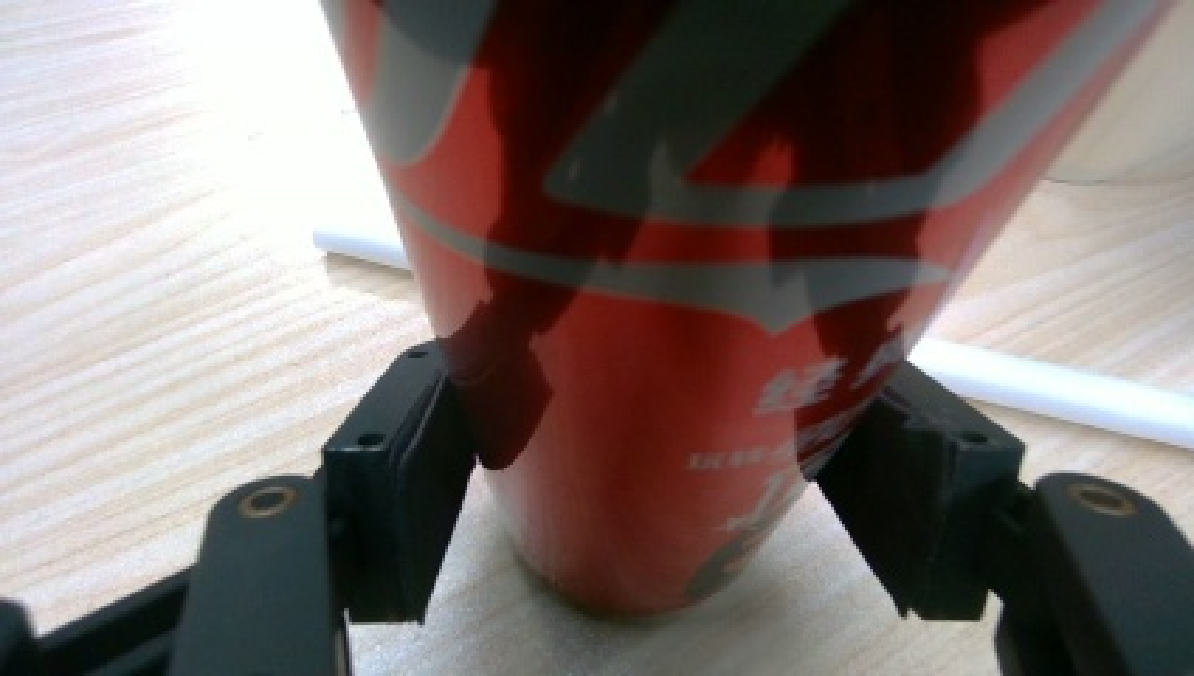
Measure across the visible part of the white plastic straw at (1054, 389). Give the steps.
Real size ≈ 1.1 cm
Endpoints: (1049, 414), (1059, 367)
Size in the image = √((1059 - 1049)² + (414 - 367)²) = 48 px
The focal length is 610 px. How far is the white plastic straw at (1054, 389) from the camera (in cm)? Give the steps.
Distance = focal length × real size / size in the image = 610 × 1.1 / 48 = 14.0 cm
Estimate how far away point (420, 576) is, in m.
0.07
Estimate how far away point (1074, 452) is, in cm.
13.4
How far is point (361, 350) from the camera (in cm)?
14.9
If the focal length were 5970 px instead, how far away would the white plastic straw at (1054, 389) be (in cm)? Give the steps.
Distance = focal length × real size / size in the image = 5970 × 1.1 / 48 = 136.8 cm
